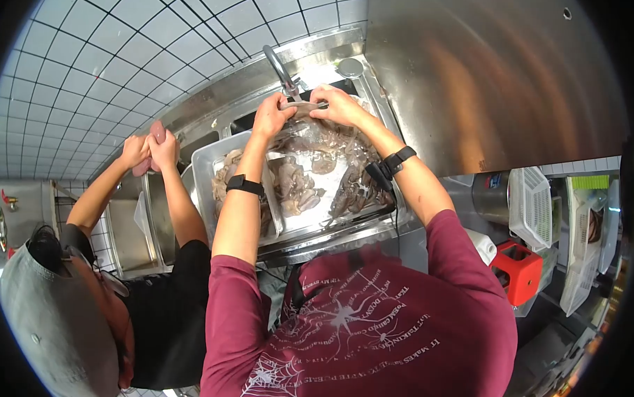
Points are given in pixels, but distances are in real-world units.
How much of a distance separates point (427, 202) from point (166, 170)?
0.635 metres

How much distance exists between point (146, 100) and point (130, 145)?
0.190 meters

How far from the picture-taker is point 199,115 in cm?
64.9

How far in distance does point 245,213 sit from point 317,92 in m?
0.291

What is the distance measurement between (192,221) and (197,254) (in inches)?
4.25

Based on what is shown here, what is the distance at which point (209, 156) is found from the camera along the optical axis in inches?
26.12

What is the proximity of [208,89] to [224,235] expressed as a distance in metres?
0.540

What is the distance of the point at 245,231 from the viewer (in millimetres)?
343

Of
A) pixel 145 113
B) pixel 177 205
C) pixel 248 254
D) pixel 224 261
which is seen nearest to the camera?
pixel 224 261

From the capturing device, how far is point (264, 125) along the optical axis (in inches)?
15.52

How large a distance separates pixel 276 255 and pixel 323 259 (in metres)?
0.179

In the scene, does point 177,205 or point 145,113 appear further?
point 145,113

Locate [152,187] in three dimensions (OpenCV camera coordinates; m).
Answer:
(-0.740, -0.044, 0.759)

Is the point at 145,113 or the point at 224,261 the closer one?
the point at 224,261

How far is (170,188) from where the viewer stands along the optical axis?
0.492 m

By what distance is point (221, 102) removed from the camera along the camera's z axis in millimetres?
688

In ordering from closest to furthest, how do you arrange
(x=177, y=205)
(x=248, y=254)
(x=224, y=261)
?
(x=224, y=261) < (x=248, y=254) < (x=177, y=205)

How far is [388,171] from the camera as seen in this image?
0.413 meters

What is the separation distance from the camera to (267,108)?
1.318ft

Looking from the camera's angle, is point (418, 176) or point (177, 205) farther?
point (177, 205)

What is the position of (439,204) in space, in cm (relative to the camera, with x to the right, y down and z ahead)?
(22.2, 1.2, 34.6)

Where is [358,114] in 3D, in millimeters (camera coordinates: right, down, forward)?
(84, -165, 400)

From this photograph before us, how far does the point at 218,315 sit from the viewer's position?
24.5cm
